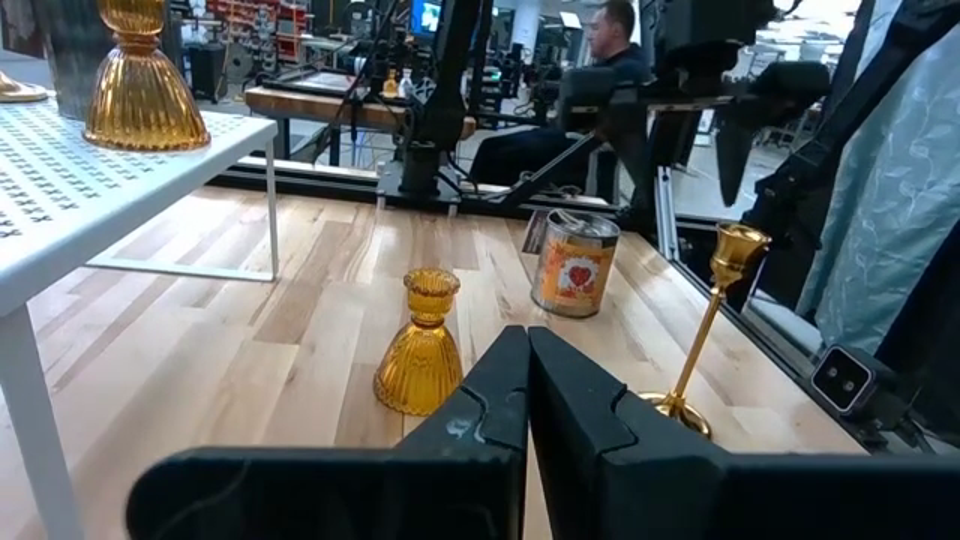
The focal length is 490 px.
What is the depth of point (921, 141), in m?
1.882
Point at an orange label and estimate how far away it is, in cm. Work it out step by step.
Location: (578, 264)
Endpoints: (543, 270), (607, 278)
Span in the image = sqrt((607 - 543)**2 + (278 - 270)**2) = 64 px
Physical span ~ 6.6 cm
Depth = focal length * physical span / span in the image = 490 * 6.6 / 64 = 50.5 cm
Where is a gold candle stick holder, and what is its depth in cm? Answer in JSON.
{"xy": [741, 240], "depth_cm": 30.0}
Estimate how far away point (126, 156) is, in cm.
27.6
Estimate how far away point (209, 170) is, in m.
0.297
